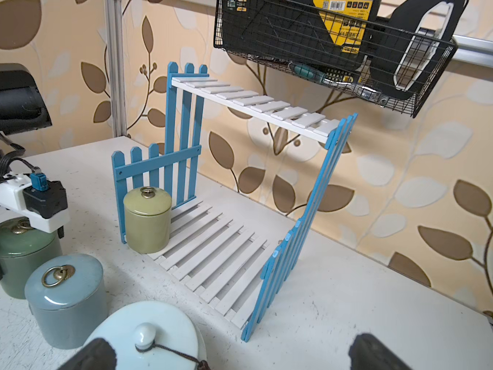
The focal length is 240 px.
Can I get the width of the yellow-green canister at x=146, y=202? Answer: approx. 0.073m
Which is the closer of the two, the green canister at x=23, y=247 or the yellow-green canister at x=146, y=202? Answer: the green canister
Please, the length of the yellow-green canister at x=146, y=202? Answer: approx. 0.110m
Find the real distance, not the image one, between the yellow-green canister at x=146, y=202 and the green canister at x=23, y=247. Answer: approx. 0.170m
